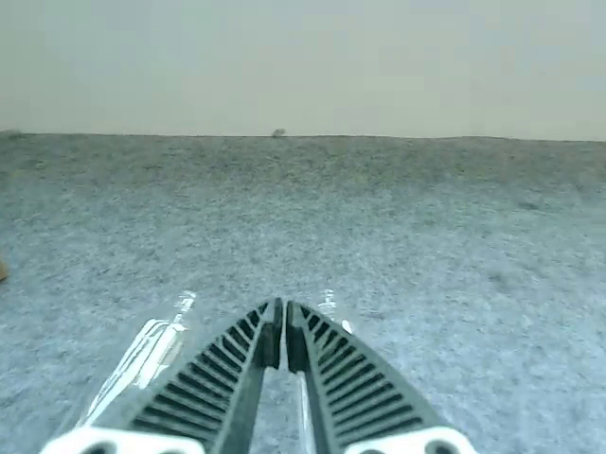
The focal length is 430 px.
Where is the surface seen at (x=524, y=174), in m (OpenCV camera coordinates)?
(0.197, -0.049, 0.402)

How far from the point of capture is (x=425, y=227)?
0.33 metres

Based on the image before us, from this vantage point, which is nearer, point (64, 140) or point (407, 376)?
point (407, 376)

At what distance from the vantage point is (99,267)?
0.29 meters

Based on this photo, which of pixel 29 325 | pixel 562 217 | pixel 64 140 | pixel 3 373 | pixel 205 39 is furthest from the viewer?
pixel 64 140

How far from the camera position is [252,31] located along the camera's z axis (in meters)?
0.39

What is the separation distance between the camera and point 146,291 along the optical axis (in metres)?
0.27

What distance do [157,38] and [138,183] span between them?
13.4 centimetres

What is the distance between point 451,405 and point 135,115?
38.4 centimetres

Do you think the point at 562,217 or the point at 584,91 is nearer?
the point at 562,217

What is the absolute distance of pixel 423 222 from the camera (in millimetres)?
338

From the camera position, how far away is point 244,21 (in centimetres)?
38.1

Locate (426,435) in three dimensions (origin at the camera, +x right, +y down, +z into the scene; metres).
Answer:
(0.019, 0.036, 0.073)

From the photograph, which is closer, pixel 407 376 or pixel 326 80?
pixel 407 376

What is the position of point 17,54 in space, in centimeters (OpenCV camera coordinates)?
(-27.3, -15.9, 39.1)

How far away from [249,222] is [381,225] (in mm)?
103

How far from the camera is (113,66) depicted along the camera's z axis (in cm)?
40.1

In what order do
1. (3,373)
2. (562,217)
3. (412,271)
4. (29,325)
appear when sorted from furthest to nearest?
(562,217) > (412,271) > (29,325) > (3,373)

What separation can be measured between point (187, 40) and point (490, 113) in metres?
0.31

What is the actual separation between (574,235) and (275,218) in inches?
9.18

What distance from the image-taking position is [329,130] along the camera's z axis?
44.4cm

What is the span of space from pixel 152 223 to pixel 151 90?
0.529 ft

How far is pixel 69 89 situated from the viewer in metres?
0.41
